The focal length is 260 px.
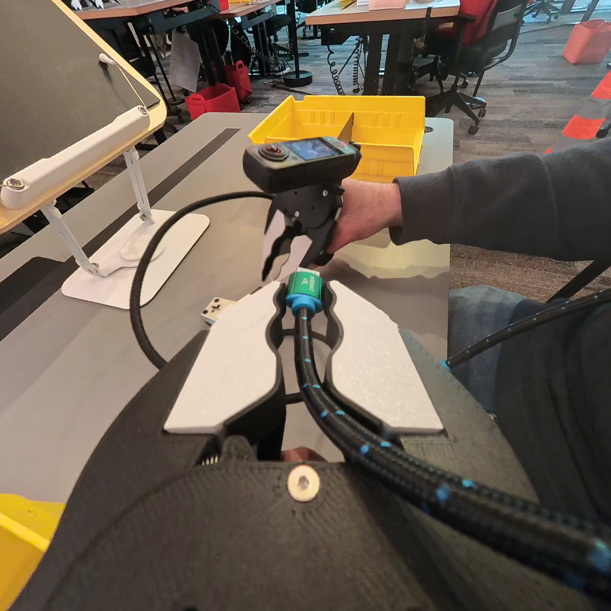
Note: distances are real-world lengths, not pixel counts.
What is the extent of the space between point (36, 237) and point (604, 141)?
859 mm

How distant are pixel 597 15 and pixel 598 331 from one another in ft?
20.891

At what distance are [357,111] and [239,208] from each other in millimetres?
325

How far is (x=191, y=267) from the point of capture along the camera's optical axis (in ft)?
1.368

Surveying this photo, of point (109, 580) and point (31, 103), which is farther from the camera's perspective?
point (31, 103)

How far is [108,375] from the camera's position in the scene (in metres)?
0.315

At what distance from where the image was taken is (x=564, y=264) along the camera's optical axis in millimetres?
1241

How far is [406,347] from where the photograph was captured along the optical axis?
3.37 inches

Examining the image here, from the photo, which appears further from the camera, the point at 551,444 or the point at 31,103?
the point at 31,103

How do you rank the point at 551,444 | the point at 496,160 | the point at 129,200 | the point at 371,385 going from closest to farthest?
1. the point at 371,385
2. the point at 551,444
3. the point at 496,160
4. the point at 129,200

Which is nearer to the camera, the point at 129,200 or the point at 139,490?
the point at 139,490

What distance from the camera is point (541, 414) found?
0.237 metres

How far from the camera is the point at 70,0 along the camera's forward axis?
172.8cm

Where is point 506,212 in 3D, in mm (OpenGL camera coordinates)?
(217, 100, -277)

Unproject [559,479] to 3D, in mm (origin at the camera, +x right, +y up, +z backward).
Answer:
(207, -141, -209)

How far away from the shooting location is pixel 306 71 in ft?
10.867

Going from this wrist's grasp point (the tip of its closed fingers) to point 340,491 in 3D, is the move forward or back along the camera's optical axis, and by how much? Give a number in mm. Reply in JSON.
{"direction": "back", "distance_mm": 95}

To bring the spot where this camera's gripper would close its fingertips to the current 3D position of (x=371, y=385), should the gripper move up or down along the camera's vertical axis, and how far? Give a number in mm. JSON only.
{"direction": "down", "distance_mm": 33}

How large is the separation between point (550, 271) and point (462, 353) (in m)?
1.395

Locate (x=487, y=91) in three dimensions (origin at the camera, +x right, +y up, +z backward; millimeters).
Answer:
(1874, 2198, -2637)

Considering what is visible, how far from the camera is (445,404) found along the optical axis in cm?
6.8

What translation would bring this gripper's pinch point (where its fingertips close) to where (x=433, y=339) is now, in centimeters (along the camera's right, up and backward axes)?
(15.3, -5.1, -16.5)

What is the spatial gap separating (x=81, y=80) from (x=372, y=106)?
1.577 ft

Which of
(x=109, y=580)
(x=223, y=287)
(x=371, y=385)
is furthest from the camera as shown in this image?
(x=223, y=287)

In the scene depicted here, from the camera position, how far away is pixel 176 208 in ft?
1.710

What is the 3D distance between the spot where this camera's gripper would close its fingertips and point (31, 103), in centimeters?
38.9

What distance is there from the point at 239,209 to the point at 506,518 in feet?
1.757
